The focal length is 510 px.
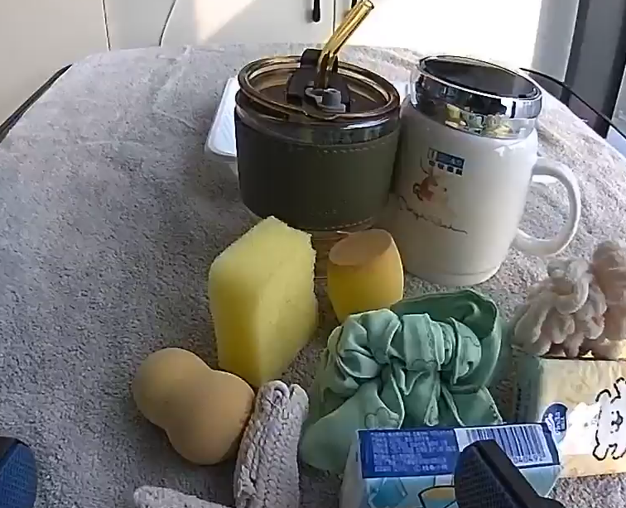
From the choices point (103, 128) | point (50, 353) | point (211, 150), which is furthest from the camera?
point (103, 128)

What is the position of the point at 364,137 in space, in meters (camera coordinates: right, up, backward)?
(0.025, 0.056, -0.241)

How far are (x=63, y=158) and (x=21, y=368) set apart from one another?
0.239m

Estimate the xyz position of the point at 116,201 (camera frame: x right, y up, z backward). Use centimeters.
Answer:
(-14.4, 4.1, -35.7)

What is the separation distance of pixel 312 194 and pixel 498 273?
14.1 cm

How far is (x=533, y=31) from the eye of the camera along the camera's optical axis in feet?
2.682

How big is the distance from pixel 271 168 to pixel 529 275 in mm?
184

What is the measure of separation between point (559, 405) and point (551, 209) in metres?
0.242

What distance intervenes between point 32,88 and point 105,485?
0.833 m

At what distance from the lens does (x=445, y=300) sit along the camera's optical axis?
0.212 m

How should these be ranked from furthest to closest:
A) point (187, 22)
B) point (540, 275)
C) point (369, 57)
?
point (187, 22) > point (369, 57) > point (540, 275)

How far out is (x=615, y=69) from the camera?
78.8 cm

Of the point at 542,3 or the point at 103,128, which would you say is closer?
the point at 103,128

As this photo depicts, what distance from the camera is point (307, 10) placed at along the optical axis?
0.775 metres

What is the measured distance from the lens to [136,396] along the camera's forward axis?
0.663 ft

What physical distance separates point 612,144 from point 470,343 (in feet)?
1.633

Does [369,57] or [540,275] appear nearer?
[540,275]

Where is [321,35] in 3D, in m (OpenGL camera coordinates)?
(0.023, 0.366, -0.806)

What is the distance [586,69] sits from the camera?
0.800 meters

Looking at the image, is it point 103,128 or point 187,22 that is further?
point 187,22

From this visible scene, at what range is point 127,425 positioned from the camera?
20.9 centimetres

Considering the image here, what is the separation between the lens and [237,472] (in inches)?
7.02

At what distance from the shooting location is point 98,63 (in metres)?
0.651
